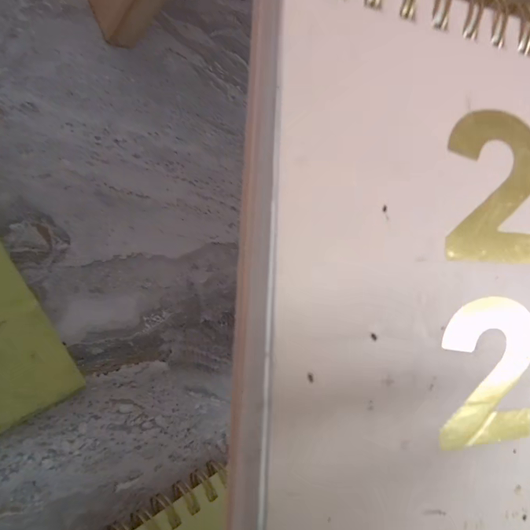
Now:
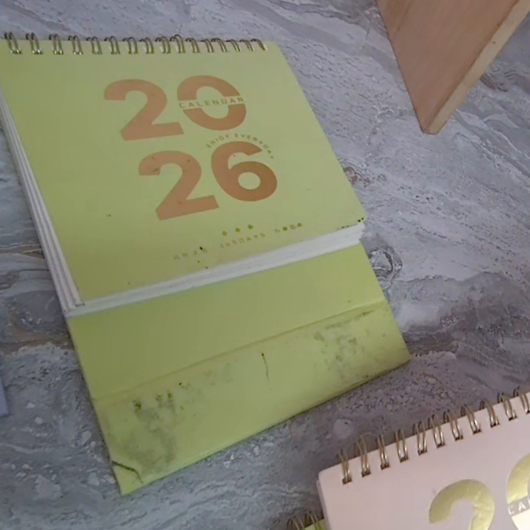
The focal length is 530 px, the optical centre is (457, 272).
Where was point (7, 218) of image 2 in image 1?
out of view
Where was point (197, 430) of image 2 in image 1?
out of view
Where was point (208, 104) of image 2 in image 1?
out of view
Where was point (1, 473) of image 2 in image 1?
out of view
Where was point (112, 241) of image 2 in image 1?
out of view
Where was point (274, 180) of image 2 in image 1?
out of view
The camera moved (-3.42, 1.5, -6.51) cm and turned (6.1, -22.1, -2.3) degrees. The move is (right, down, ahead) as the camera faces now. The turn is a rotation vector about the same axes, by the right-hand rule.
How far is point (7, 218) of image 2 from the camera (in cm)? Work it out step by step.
Same point in image 1: out of view, so can't triangulate
Estimated depth ≈ 24.3 cm
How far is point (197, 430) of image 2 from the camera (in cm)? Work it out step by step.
Same point in image 1: out of view, so can't triangulate
Estimated depth ≈ 24.3 cm
